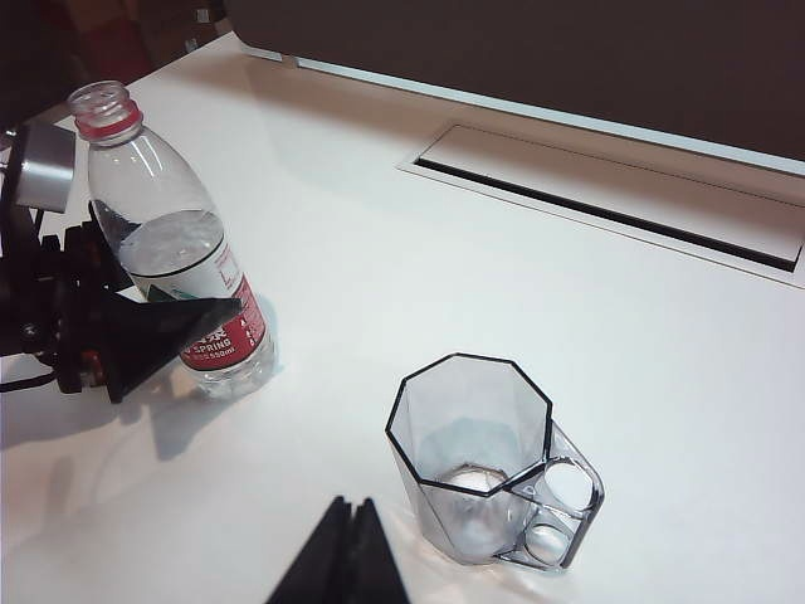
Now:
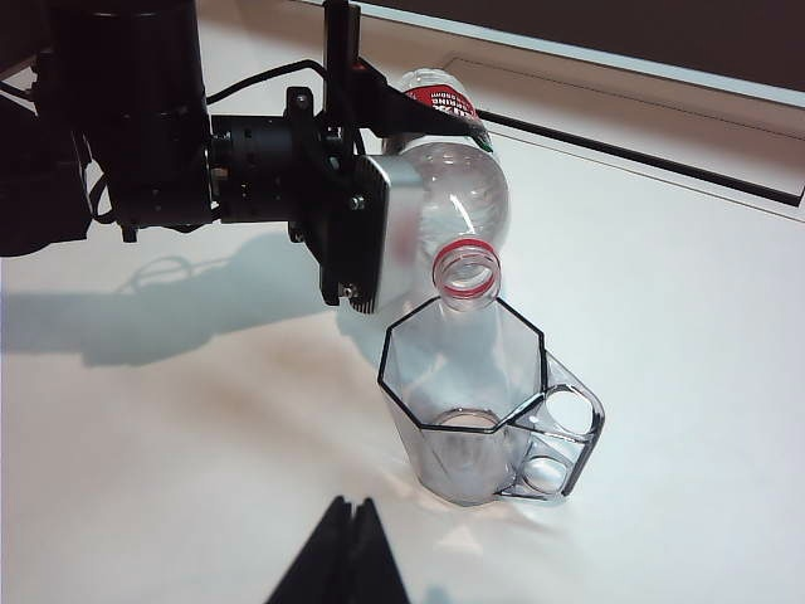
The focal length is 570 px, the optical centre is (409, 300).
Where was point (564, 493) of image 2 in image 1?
[562, 566]
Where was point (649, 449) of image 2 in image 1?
[650, 518]
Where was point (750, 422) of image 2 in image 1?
[749, 489]
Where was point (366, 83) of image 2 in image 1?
moved
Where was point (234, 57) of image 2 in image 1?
[244, 121]
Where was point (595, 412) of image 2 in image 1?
[594, 488]
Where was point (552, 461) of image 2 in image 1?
[555, 530]
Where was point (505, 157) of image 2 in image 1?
[504, 220]
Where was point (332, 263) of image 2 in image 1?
moved
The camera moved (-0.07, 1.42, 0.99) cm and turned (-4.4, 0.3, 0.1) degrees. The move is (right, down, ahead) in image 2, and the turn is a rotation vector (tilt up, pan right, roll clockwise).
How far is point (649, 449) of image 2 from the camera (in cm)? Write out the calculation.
In image 1: (650, 518)
Lens distortion: small
Without the rotation = (650, 518) rotated by (4.4, -0.3, -0.1) degrees = (641, 468)
Disparity in y = 468 − 449 = 19 px
Pixels from centre = 468 − 300 = 168 px
Depth = (focal length × move down − pixels from centre × move ahead) / disparity = (570 × 1.42 − 168 × 0.99) / 19 = (809.4 − 166.32) / 19 = 643.08 / 19 = 33.8 cm
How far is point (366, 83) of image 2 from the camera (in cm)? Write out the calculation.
In image 1: it moved, so can't triangulate
Depth by eye ≈ 30.3 cm
